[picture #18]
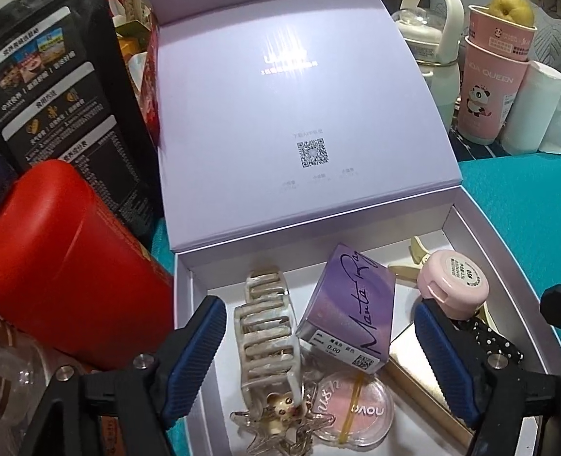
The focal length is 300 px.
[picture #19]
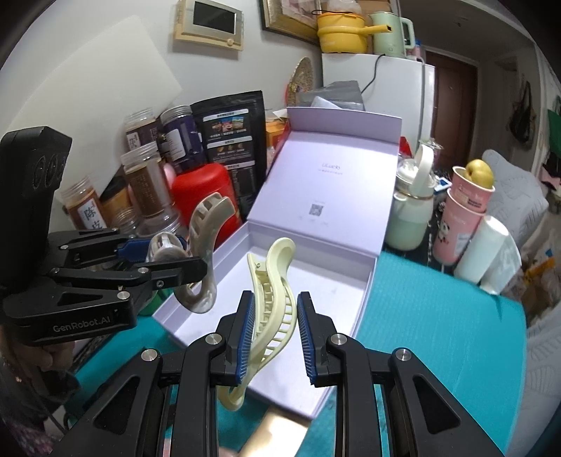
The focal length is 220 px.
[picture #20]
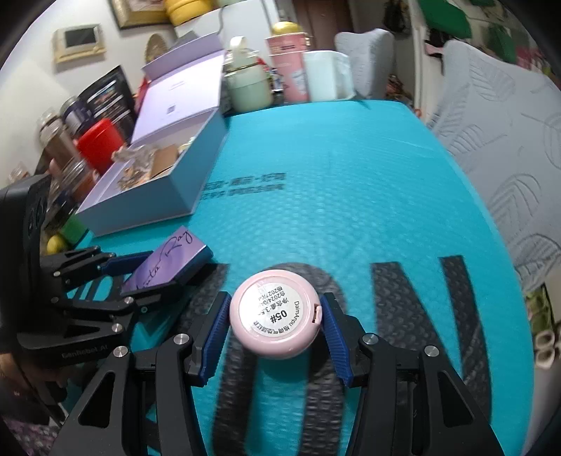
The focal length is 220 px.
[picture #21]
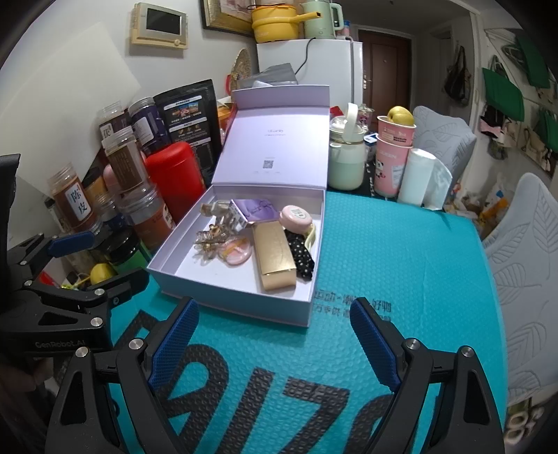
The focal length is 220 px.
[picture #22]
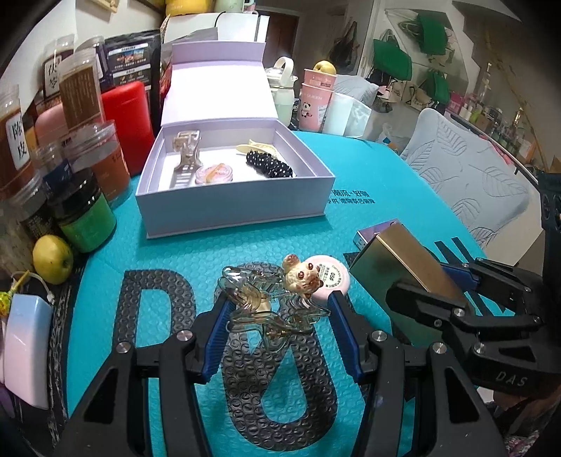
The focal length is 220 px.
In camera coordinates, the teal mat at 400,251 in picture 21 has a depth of 311 millimeters.
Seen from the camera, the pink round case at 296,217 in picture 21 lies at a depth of 316 millimeters.
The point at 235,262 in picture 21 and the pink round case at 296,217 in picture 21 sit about 114 millimeters from each other.
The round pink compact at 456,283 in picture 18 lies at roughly 152 millimeters from the camera.
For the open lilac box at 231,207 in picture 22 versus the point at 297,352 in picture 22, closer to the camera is the point at 297,352 in picture 22.
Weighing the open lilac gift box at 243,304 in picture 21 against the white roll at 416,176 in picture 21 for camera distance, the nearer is the open lilac gift box.
